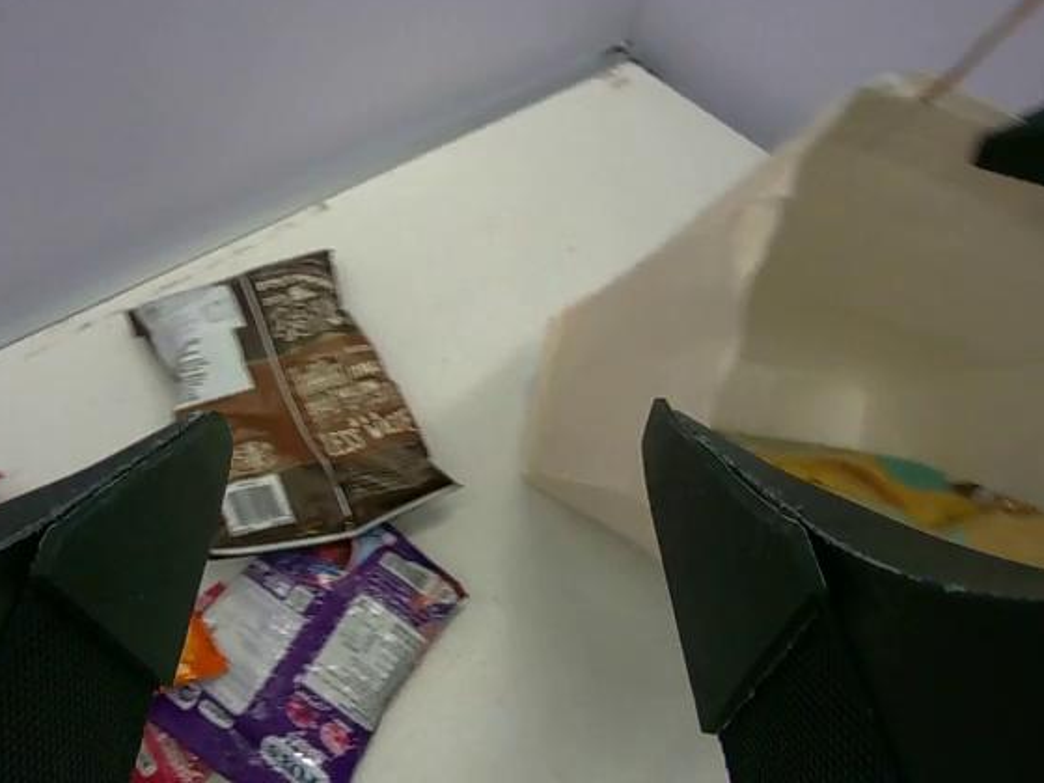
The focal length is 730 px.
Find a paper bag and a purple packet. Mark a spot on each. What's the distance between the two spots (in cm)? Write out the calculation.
Paper bag: at (856, 302), depth ≈ 43.9 cm
Purple packet: at (321, 632), depth ≈ 42.9 cm
Difference across the image ≈ 37.8 cm
Depth difference = 43.9 - 42.9 = 1.0 cm
Total distance = √(difference across the image² + depth difference²) = √(37.8² + 1.0²) = 37.8 cm
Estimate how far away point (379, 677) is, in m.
0.42
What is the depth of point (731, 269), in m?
0.28
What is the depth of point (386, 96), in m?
0.71
